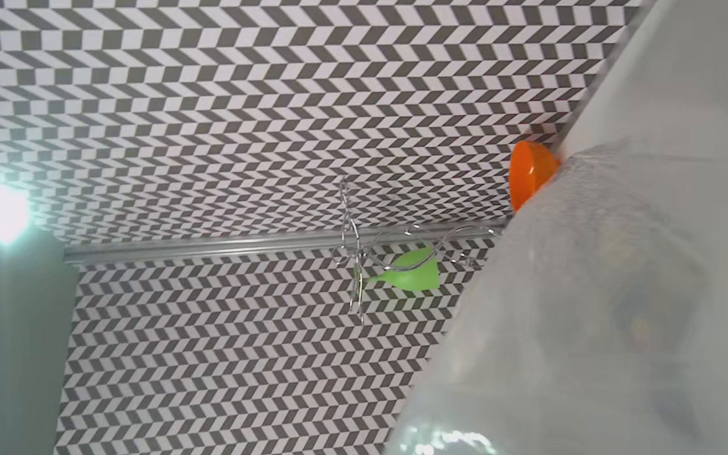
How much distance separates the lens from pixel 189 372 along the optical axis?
839mm

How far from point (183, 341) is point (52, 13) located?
0.60m

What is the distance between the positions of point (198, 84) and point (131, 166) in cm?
22.3

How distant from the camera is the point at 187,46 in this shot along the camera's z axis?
0.46m

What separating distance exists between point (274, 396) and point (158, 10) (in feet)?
2.14

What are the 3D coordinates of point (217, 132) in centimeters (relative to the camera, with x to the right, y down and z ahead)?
(-20.0, -12.0, 59.8)

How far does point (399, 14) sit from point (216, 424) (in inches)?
29.04

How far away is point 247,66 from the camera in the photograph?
494 millimetres

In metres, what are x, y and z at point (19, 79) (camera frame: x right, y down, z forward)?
(-0.373, -0.148, 0.477)

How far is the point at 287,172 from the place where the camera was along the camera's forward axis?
71.4 centimetres

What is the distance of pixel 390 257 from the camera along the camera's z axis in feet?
3.01

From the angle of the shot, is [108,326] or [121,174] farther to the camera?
[108,326]

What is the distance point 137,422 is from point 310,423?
32.4cm

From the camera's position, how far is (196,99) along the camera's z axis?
0.54 metres

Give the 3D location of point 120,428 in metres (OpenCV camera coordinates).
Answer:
(-0.458, 0.352, 0.803)

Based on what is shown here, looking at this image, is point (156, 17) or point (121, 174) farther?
point (121, 174)

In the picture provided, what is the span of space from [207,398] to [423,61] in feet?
2.26

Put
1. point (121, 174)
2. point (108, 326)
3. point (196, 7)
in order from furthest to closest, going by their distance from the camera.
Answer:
point (108, 326) → point (121, 174) → point (196, 7)

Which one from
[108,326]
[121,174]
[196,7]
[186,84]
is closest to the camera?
[196,7]

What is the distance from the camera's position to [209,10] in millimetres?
423

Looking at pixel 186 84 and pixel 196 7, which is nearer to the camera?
pixel 196 7

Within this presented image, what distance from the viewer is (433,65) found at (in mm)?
516

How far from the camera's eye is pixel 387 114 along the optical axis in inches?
23.49
